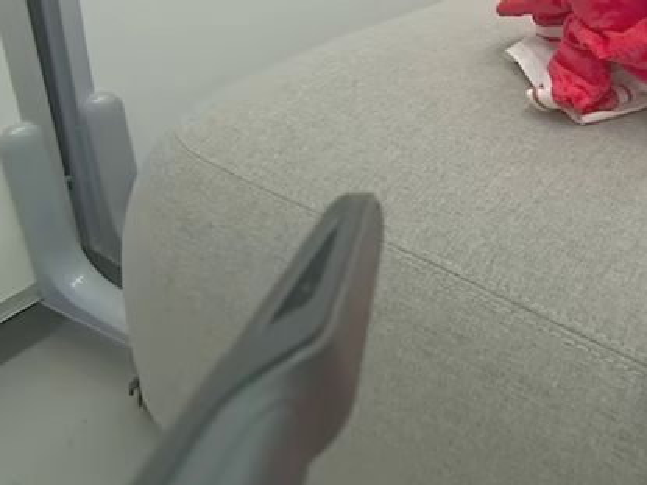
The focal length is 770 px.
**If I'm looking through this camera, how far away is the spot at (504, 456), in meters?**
0.363 m

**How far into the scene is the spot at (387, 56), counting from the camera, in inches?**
21.6 in

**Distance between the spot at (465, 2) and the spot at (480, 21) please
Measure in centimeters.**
8.0 cm

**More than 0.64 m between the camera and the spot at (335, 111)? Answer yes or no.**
No

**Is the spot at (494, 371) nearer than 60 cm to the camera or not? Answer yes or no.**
Yes

